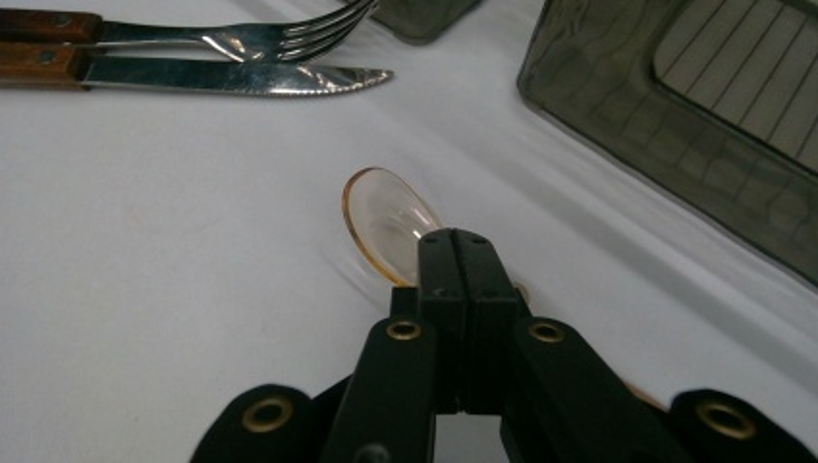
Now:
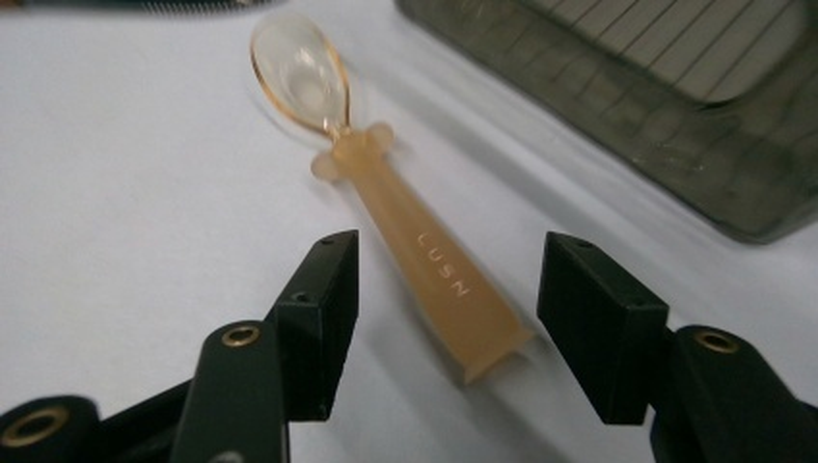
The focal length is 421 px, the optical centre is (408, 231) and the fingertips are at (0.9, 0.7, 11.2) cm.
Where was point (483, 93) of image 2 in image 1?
[630, 197]
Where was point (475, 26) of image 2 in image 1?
[629, 132]
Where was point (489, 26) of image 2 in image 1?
[653, 135]
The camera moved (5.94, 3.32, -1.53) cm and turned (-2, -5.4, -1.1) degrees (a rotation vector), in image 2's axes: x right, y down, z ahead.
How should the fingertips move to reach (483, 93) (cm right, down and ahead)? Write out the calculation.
Same point in image 1: (630, 197)
Lens distortion: small
Without the rotation = (630, 197) rotated by (2, 5.4, 1.1) degrees = (685, 185)
Parallax in x = 685 - 483 = 202 px
Pixels from centre = 685 - 408 = 277 px
Depth = (focal length · move right - pixels from centre · move ahead) / parallax = (421 · 5.94 - 277 · (-1.53)) / 202 = (2500.74 - (-423.81)) / 202 = 2924.55 / 202 = 14.5 cm
Right of the camera = (x - centre x) · depth / focal length = (483 - 408) · 14.5 / 421 = 2.6 cm
Down from the camera = (y - centre y) · depth / focal length = (93 - 231) · 14.5 / 421 = -4.8 cm
Offset = (right, down, depth) - fingertips = (2.6, -4.8, 14.5) - (0.9, 0.7, 11.2) = (1.7, -5.5, 3.3) cm
Between the fingers? no
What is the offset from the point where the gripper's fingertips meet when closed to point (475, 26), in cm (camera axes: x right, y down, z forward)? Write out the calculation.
Same point in image 1: (629, 132)
Lens distortion: small
Without the rotation = (629, 132) rotated by (2, 5.4, 1.1) degrees = (687, 115)
Parallax in x = 687 - 475 = 212 px
Pixels from centre = 687 - 408 = 279 px
Depth = (focal length · move right - pixels from centre · move ahead) / parallax = (421 · 5.94 - 279 · (-1.53)) / 212 = (2500.74 - (-426.87)) / 212 = 2927.61 / 212 = 13.8 cm
Right of the camera = (x - centre x) · depth / focal length = (475 - 408) · 13.8 / 421 = 2.2 cm
Down from the camera = (y - centre y) · depth / focal length = (26 - 231) · 13.8 / 421 = -6.7 cm
Offset = (right, down, depth) - fingertips = (2.2, -6.7, 13.8) - (0.9, 0.7, 11.2) = (1.3, -7.4, 2.6) cm
Between the fingers? no
